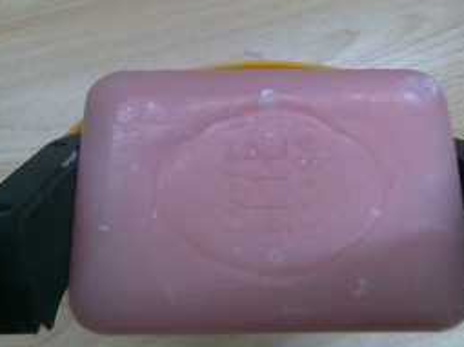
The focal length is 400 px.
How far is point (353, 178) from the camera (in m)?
0.074
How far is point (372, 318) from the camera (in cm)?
7.0
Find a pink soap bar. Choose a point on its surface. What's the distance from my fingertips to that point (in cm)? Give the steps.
Where the fingertips would meet: at (255, 157), depth ≈ 11.4 cm
Pink soap bar: at (272, 217), depth ≈ 7.2 cm
Ahead = object depth - fingertip depth = 7.2 - 11.4 = -4.2 cm
Right of the fingertips ≈ 0.0 cm
Down from the fingertips ≈ 0.8 cm
Straight-line distance = sqrt(ahead^2 + right^2 + down^2) = sqrt((-4.2)^2 + 0.0^2 + 0.8^2) = 4.3 cm
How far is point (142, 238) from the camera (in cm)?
7.2
